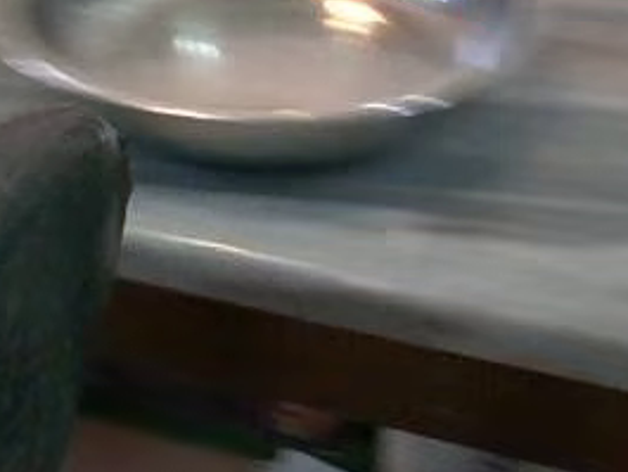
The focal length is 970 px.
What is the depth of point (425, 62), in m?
0.279
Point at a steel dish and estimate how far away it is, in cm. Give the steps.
Position in the image: (264, 20)
Edge pixels: (5, 28), (534, 28)
Size in pixels = 534 − 5 = 529 px
Real size ≈ 15.0 cm
Depth = focal length × real size / size in pixels = 970 × 15.0 / 529 = 27.5 cm
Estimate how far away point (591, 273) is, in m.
0.225
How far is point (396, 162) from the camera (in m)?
0.259
